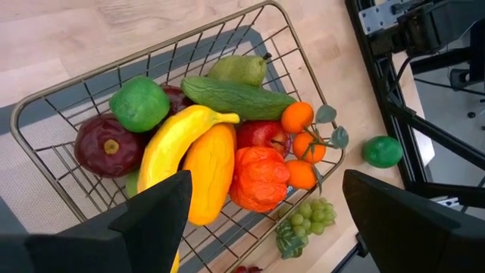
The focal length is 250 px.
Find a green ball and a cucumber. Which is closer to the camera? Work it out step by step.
Green ball: pixel (383, 148), depth ≈ 49.5 cm
Cucumber: pixel (260, 105), depth ≈ 29.8 cm
Compare the depths: 29.8 < 49.5
Answer: cucumber
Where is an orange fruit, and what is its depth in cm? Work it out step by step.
Pixel: (297, 117)
Edge pixels: (297, 101), (297, 133)
Span in the image = 133 − 101 = 32 px
True span ≈ 4.0 cm
Depth = focal length × true span / span in the image = 250 × 4.0 / 32 = 31.2 cm
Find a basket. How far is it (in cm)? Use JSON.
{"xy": [255, 32], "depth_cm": 41.1}
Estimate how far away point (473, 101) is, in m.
2.741
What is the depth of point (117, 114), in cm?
20.7
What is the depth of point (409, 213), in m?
0.068
